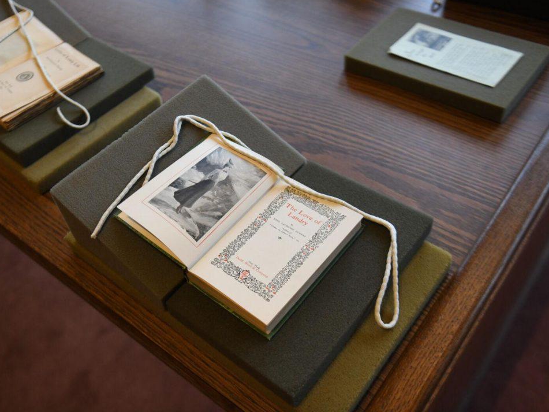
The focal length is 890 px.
What is the true length of the open book at pixel (239, 231), not its size in pixels? Roughly is fine.

approximately 23 cm

wondering how long the open book page at pixel (275, 254) is
Roughly is fine.

approximately 17 cm

check: width of the open book page at pixel (275, 254) < 8 cm? Reply YES or NO.

NO

I need the width of the gray foam mat at pixel (320, 305). Roughly is fine.

approximately 26 cm

What's the camera depth reading for the open book page at pixel (275, 254)? Roughly is fine.

approximately 100 cm

